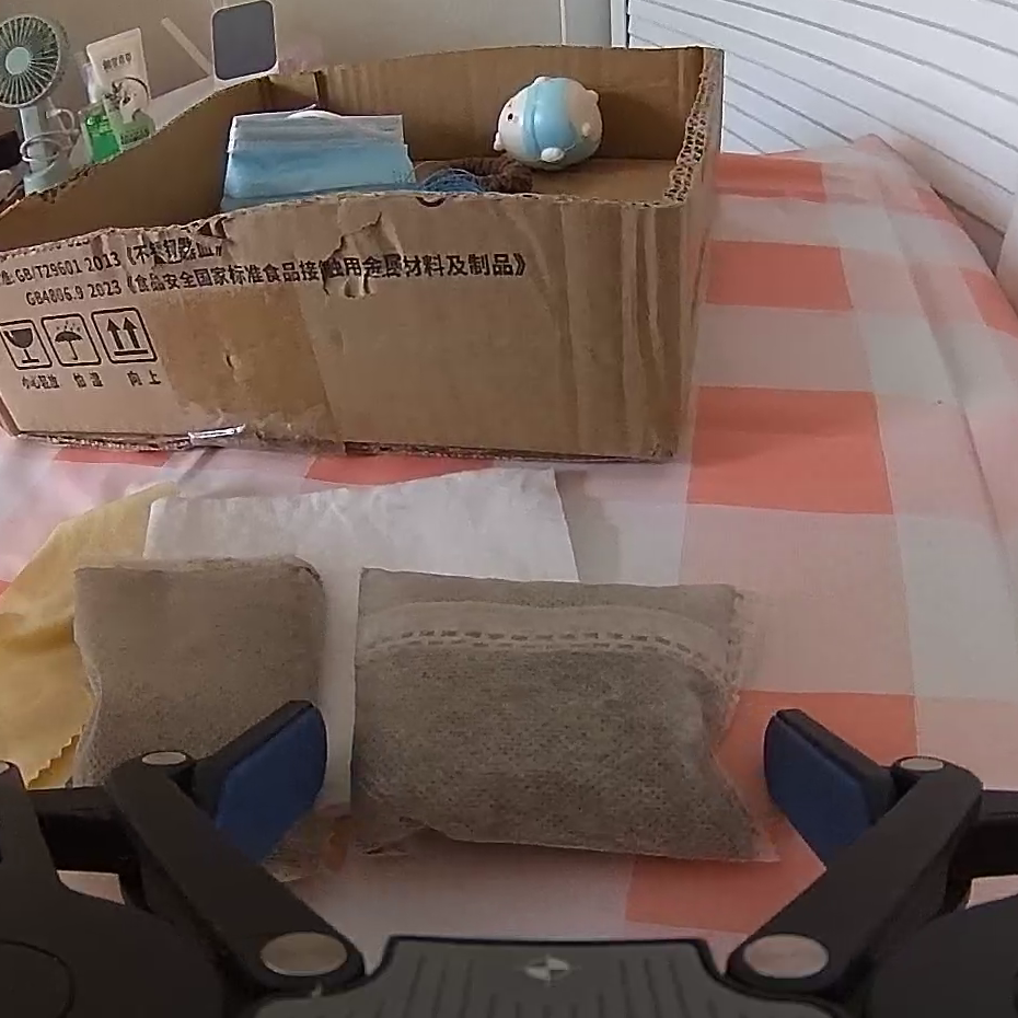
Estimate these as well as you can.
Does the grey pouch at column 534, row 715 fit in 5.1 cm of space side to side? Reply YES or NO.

NO.

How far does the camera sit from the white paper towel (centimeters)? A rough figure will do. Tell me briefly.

About 21 cm from the camera.

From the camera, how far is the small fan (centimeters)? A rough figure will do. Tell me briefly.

60 cm.

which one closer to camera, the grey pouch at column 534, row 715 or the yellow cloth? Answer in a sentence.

The grey pouch is closest.

